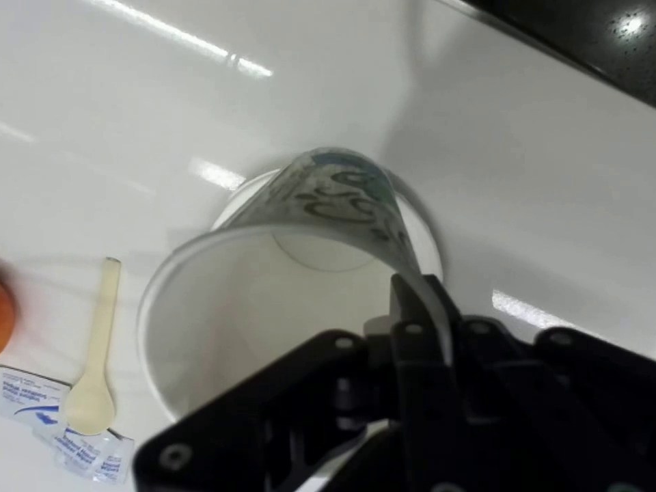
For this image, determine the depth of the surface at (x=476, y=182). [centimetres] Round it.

29cm.

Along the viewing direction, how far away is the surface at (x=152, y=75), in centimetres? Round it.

28cm.

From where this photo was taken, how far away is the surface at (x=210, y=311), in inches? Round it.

7in.

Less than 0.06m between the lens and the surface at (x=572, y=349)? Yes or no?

No.

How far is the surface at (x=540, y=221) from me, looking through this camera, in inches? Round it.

11in.

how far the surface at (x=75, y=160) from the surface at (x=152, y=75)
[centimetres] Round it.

7cm.

